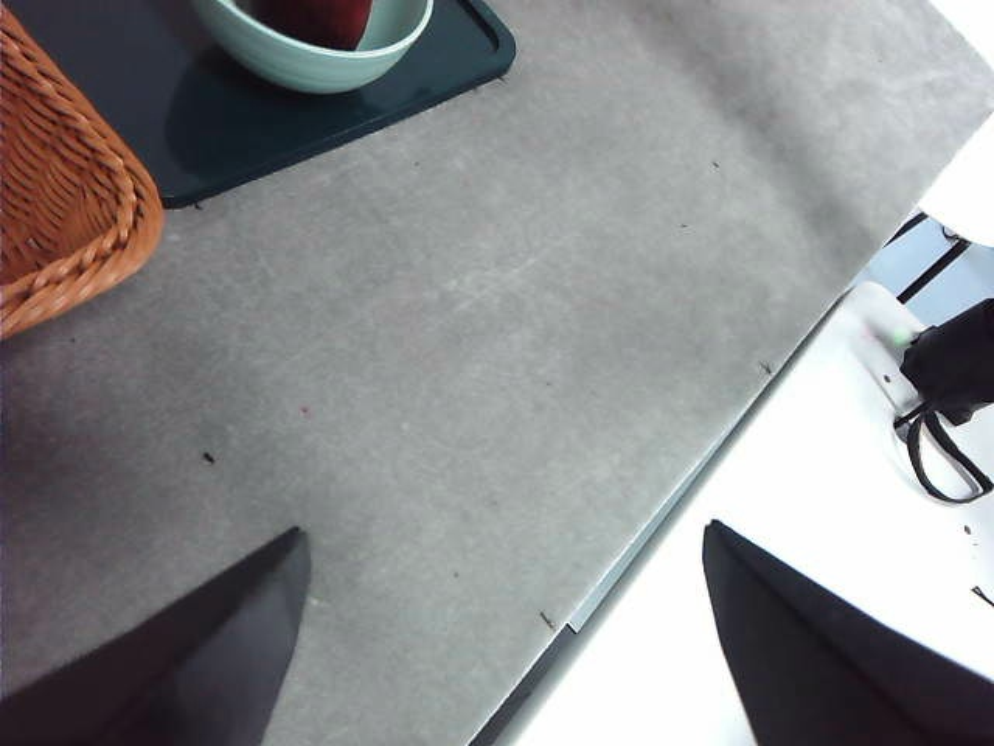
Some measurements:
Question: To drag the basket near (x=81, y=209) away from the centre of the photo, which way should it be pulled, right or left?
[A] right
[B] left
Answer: [B] left

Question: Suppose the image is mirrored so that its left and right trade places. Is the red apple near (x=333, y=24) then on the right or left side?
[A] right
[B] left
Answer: [A] right

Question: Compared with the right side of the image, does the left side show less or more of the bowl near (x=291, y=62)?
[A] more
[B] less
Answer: [A] more

